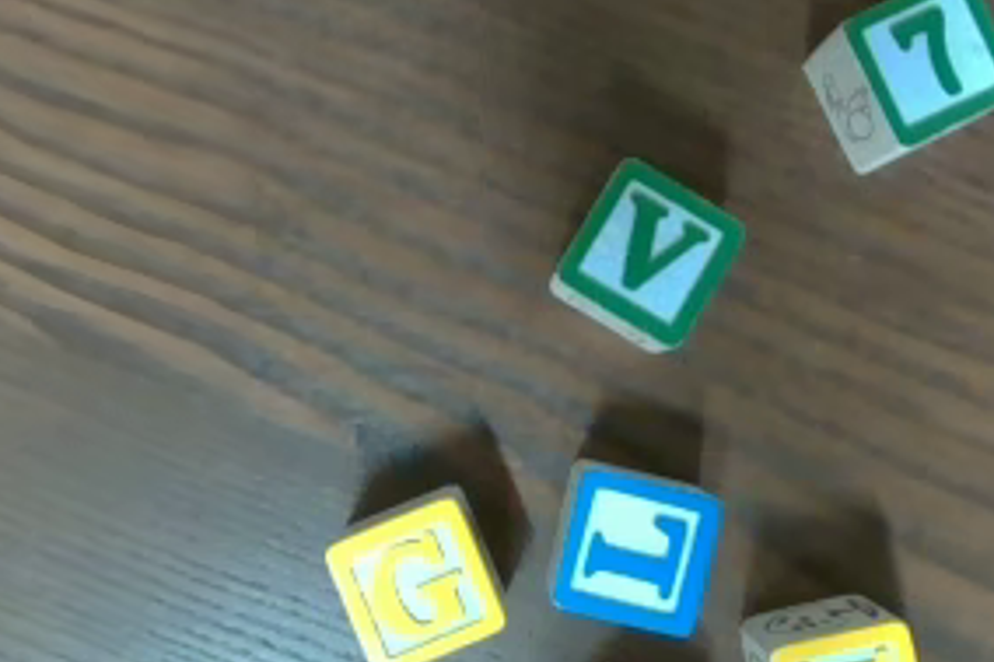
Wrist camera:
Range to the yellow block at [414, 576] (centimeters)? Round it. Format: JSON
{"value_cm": 24}

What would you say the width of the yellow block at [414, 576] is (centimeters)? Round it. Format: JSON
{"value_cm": 3}

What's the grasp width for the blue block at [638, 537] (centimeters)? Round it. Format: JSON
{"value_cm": 3}

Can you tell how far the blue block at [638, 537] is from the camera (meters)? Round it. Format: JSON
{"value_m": 0.24}

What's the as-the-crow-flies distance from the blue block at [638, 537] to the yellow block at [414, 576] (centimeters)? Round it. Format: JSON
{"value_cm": 5}

